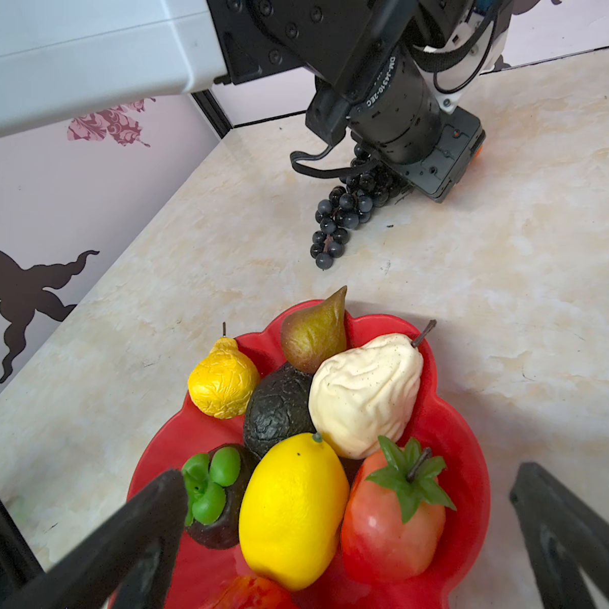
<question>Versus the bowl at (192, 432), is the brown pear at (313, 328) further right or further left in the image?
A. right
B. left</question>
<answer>A.</answer>
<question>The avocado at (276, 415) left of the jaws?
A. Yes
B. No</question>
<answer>A.</answer>
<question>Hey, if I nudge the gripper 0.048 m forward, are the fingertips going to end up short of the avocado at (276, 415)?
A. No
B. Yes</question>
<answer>B.</answer>
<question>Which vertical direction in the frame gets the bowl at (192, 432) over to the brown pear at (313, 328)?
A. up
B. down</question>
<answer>A.</answer>
